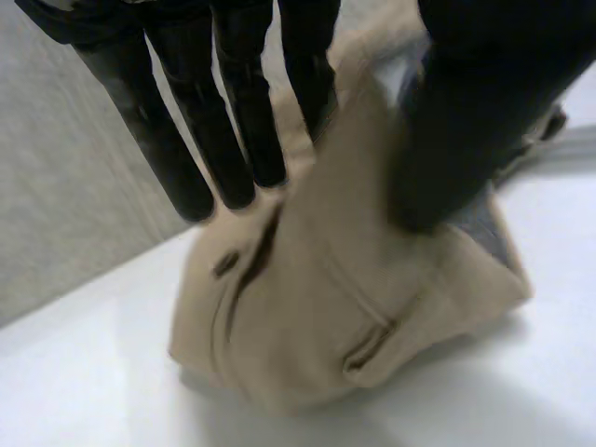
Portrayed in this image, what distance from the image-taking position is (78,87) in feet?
1.59

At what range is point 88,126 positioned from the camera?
494 millimetres

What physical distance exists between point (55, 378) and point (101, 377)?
5.4cm

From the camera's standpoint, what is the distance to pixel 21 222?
46.4cm

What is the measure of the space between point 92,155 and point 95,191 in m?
0.05

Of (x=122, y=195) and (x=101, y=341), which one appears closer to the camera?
(x=101, y=341)

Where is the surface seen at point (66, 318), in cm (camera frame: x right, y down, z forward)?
(-27.3, 10.7, 42.6)

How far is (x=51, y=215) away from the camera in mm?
480

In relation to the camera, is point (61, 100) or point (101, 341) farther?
point (61, 100)

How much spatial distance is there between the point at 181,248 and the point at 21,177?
0.22 m

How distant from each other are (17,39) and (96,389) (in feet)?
1.43

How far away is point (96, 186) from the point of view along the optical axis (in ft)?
1.65

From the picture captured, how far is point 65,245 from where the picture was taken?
49.0cm

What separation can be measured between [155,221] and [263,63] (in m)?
0.32

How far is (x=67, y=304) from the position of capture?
1.501 ft

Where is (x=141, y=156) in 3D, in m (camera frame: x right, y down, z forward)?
(-0.230, -0.102, 0.531)

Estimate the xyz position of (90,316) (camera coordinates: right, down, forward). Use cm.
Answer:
(-23.5, 10.1, 41.0)

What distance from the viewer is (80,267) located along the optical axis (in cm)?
50.1

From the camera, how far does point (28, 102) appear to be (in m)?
0.46

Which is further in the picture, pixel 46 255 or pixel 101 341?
pixel 46 255

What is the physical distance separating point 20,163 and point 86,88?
128mm
